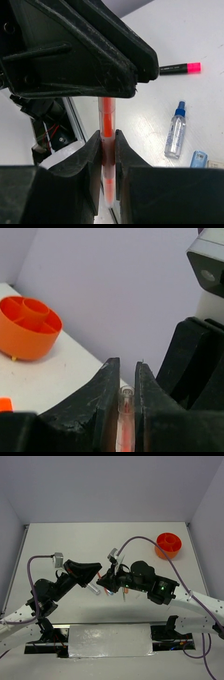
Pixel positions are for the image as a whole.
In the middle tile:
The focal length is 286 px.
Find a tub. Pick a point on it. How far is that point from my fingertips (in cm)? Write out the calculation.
Where the fingertips would meet: at (127, 369), depth ≈ 14.9 cm
Tub: at (25, 327), depth ≈ 62.6 cm
Ahead = object depth - fingertip depth = 62.6 - 14.9 = 47.7 cm
Right of the fingertips ≈ -24.6 cm
Down from the fingertips ≈ -3.8 cm
Straight-line distance = √(ahead² + right² + down²) = √(47.7² + (-24.6)² + (-3.8)²) = 53.8 cm
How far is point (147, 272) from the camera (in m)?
0.775
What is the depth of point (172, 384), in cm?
18.2
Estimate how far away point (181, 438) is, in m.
0.033
